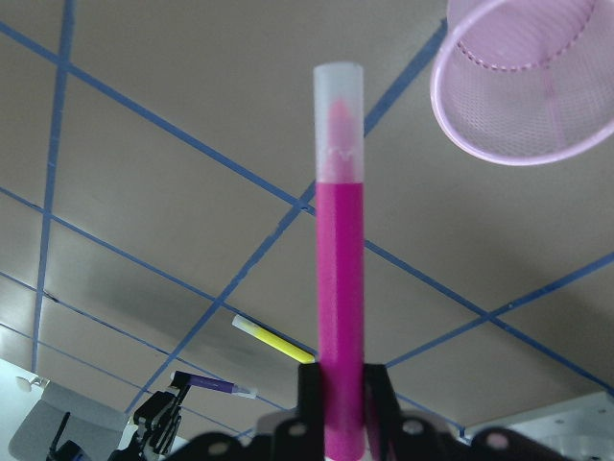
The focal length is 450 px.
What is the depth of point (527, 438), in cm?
10.4
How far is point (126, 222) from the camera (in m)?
0.523
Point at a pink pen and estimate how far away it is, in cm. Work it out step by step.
Pixel: (340, 170)
Opposite edges: (317, 262), (362, 261)
Span in the image = √((362 − 317)² + (262 − 261)²) = 45 px
Physical span ≈ 1.4 cm
Depth = focal length × physical span ÷ span in the image = 450 × 1.4 ÷ 45 = 14.0 cm
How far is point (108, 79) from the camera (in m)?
0.380
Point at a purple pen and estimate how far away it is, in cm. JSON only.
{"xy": [201, 381], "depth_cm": 67.0}
